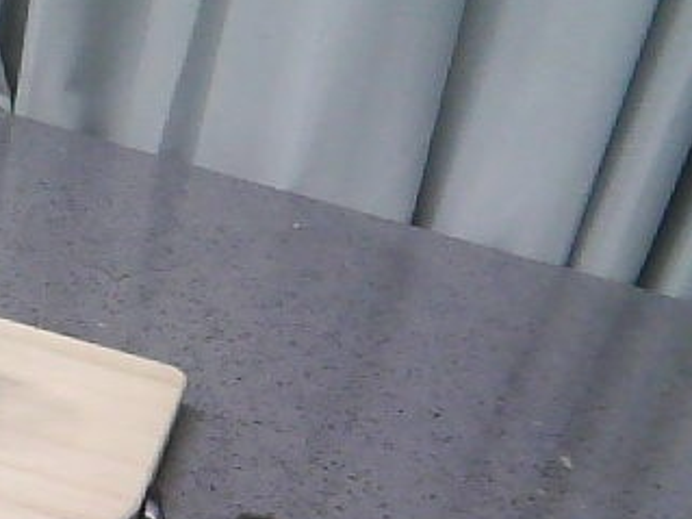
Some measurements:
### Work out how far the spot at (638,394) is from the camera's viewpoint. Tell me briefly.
Looking through the camera, the spot at (638,394) is about 591 millimeters away.

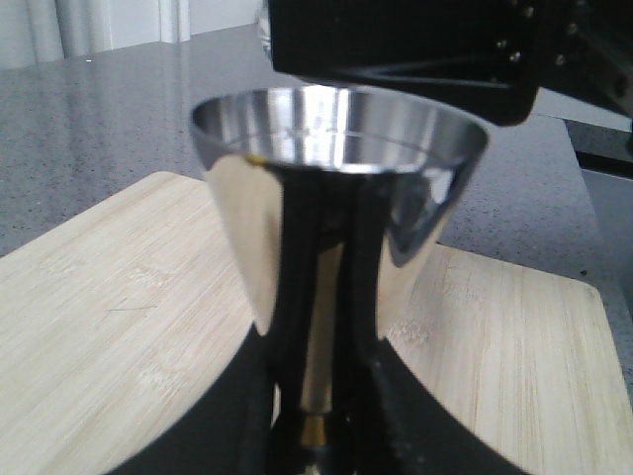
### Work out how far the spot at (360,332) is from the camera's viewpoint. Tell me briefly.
Looking through the camera, the spot at (360,332) is about 79 millimeters away.

